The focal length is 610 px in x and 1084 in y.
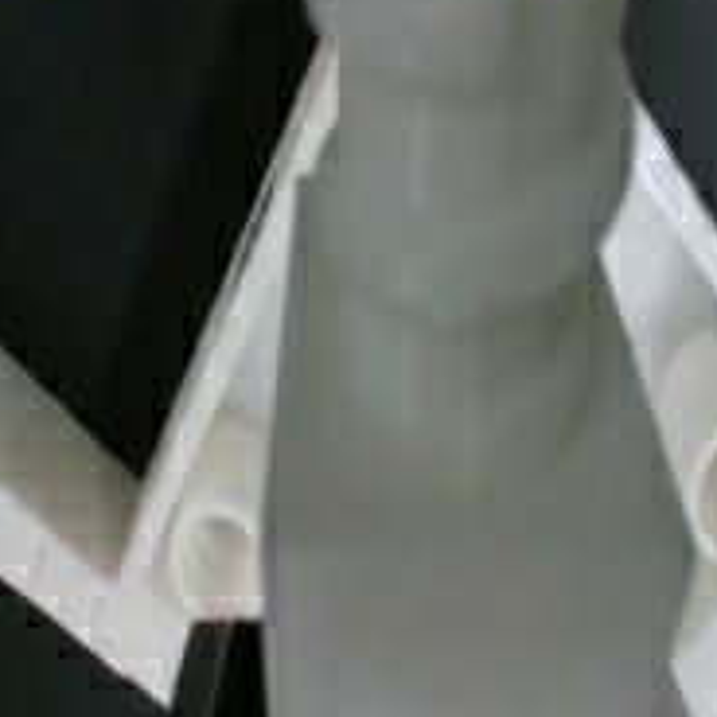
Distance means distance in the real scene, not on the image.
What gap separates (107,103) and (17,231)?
4.2 cm

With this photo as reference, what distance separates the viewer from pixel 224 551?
0.220 m

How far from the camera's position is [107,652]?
0.219m

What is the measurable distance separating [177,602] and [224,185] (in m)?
0.082

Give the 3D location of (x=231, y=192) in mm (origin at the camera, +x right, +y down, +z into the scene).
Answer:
(-39, -29, 192)

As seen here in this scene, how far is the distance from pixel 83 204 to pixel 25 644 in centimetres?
12.2

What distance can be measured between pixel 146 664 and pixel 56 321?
0.240 feet

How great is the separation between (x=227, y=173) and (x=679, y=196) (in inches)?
5.08

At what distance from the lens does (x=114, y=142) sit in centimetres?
18.9

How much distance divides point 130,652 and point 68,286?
0.243 ft

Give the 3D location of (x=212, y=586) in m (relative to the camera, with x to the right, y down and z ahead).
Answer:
(-0.050, 0.044, 0.214)

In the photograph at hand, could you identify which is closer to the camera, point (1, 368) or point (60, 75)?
point (60, 75)

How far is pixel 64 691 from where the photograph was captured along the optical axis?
10.47 inches

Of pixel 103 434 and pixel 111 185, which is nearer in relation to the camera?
pixel 111 185

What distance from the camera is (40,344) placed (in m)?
0.213

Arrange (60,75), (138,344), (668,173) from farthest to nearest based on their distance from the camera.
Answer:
(138,344) → (60,75) → (668,173)

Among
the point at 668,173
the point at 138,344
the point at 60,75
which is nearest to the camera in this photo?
the point at 668,173

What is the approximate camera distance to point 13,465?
20.4 cm

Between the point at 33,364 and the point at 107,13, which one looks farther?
the point at 33,364

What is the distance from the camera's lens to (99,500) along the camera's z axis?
218mm

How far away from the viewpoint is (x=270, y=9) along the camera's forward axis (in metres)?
0.174

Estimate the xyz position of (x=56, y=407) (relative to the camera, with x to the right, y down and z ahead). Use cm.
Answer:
(-10.6, 1.0, 22.0)

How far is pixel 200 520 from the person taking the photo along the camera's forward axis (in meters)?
0.202
